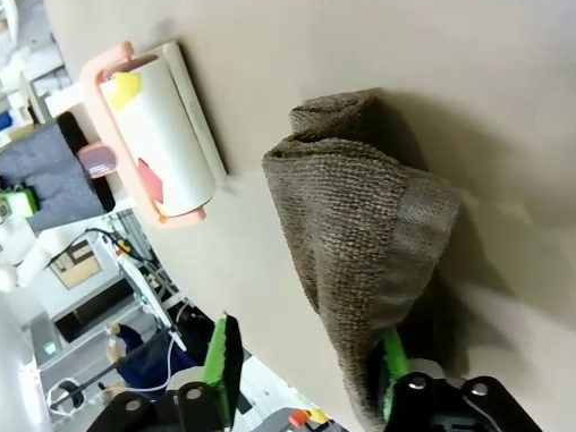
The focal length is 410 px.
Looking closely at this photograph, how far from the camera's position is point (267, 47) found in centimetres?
19.3

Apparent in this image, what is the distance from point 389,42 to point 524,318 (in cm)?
12.4

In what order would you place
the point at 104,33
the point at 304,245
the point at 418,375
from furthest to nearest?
the point at 104,33 > the point at 304,245 > the point at 418,375

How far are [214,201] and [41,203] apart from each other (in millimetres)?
153

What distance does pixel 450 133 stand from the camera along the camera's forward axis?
13.9cm

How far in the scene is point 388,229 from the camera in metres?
0.109

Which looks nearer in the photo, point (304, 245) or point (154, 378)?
point (304, 245)

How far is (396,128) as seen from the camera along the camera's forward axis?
158 mm

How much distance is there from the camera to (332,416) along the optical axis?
450 millimetres

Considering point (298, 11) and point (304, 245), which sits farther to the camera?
point (298, 11)

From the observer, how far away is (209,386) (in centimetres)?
10.5

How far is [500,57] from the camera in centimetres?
10.8

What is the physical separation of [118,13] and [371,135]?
28.3 cm

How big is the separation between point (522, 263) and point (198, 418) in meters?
0.125

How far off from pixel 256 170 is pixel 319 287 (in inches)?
6.32

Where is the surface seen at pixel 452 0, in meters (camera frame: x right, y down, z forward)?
(0.051, -0.067, 0.110)

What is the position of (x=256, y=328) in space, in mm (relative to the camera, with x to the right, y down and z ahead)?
(-37, 135, 484)

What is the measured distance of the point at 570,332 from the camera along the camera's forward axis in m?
0.134

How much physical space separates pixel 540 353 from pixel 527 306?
28mm

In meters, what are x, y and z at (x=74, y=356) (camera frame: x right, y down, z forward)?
(-2.729, 1.799, 4.594)

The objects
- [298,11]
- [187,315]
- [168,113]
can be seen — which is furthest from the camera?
[187,315]

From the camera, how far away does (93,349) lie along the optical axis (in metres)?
4.642

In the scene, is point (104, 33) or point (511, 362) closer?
point (511, 362)
